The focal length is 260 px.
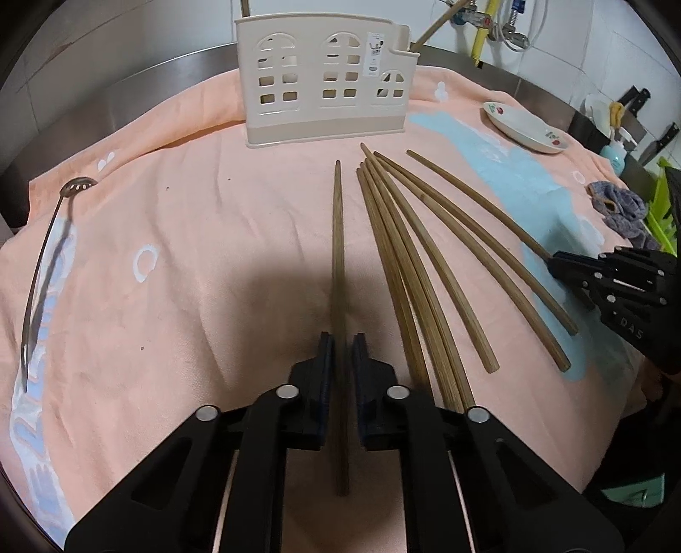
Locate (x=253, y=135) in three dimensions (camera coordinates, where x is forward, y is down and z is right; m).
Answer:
(0.233, -0.144, -0.092)

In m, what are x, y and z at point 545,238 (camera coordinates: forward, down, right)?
(0.192, -0.035, 0.191)

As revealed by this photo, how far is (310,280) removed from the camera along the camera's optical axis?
147mm

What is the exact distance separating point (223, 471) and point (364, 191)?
0.646ft

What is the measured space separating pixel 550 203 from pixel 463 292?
0.214 meters

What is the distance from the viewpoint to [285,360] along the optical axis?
0.120 m

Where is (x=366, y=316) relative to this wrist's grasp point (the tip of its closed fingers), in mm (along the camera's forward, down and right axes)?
(7, -13, 13)

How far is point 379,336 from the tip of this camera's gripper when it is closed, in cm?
1.9

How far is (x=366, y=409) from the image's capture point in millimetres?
69

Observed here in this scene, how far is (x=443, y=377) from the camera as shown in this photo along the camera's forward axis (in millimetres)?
118

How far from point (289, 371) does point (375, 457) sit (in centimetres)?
5.8

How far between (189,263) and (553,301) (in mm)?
254

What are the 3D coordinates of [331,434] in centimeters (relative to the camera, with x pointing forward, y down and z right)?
(10.1, 7.1, -0.5)

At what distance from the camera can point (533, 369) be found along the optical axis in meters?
0.120

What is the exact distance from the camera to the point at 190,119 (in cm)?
23.3

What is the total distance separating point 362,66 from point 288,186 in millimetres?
150

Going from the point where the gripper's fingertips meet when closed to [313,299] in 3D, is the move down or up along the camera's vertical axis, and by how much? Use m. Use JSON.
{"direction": "up", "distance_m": 0.021}

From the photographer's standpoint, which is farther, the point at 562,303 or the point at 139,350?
the point at 562,303

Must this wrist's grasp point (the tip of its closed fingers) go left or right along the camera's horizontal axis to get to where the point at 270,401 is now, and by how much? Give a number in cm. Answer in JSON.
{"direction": "left", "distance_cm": 2.1}

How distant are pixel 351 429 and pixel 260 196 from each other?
169 mm

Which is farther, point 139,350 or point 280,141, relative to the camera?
point 280,141

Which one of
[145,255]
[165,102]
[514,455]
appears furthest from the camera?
[165,102]

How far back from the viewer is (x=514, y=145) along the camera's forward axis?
32.8 cm

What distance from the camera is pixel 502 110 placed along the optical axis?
39.0 centimetres

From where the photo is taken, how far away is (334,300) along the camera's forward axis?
14.1 centimetres

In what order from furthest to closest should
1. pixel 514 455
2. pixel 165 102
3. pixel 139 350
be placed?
pixel 165 102 > pixel 139 350 > pixel 514 455
